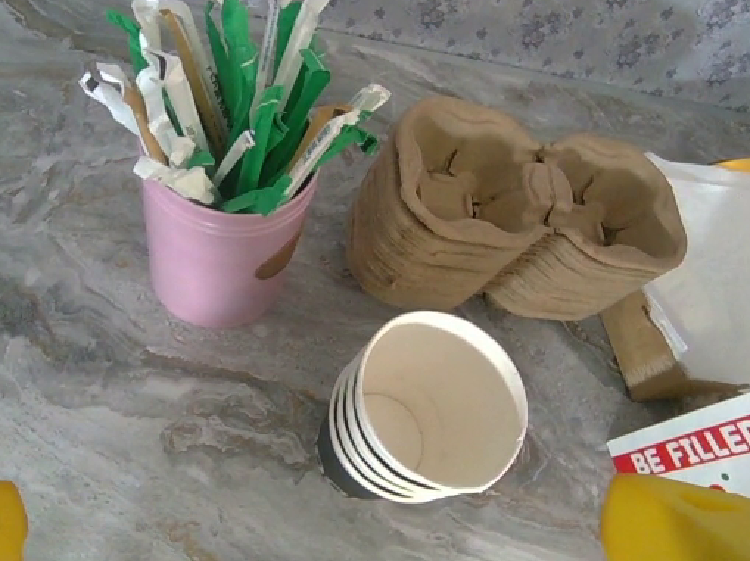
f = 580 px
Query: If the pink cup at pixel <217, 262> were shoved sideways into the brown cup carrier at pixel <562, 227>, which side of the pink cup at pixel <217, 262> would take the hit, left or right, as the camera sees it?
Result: right
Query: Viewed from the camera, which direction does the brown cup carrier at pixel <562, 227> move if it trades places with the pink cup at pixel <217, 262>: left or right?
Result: left
